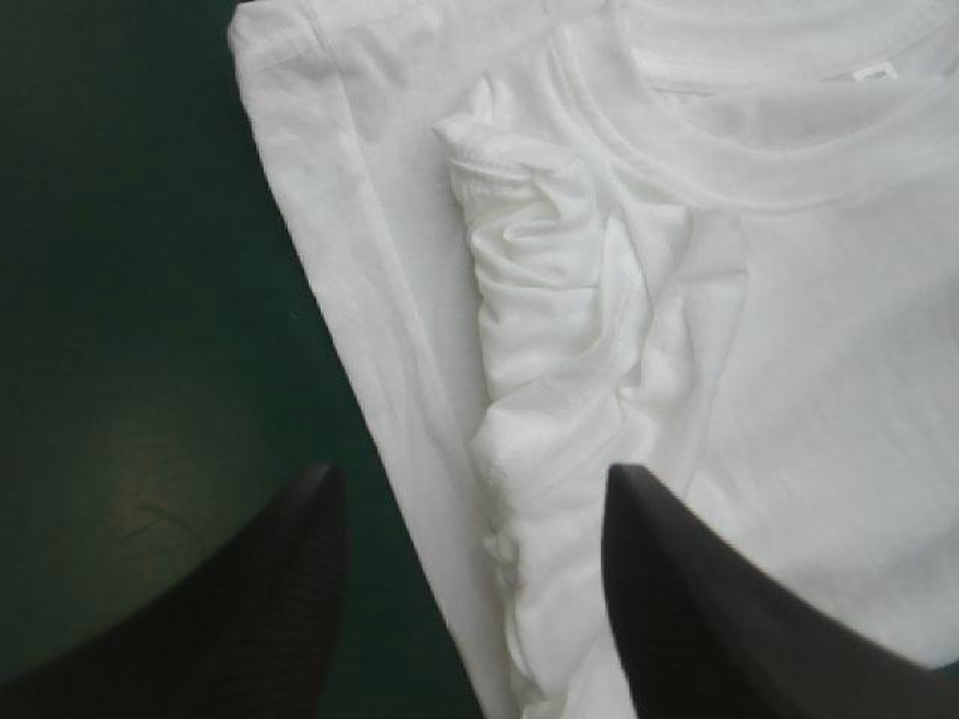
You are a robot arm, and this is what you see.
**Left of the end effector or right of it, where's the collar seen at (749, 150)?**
right

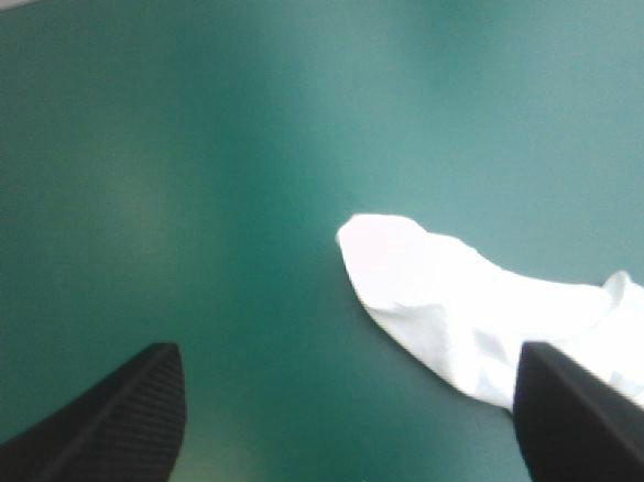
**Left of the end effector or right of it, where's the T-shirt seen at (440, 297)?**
right

